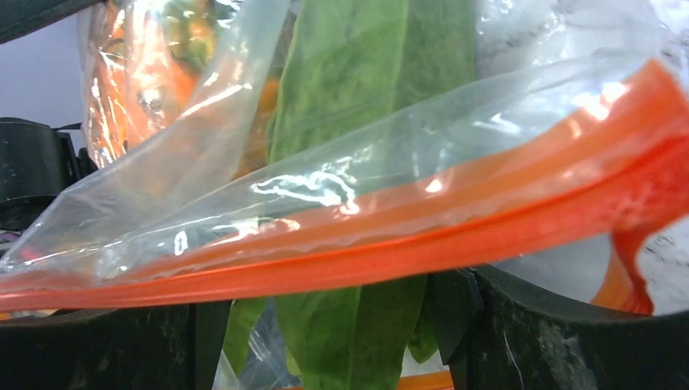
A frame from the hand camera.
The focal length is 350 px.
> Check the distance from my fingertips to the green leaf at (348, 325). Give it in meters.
~0.042 m
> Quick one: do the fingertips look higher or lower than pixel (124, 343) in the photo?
higher
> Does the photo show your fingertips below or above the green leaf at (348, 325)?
above
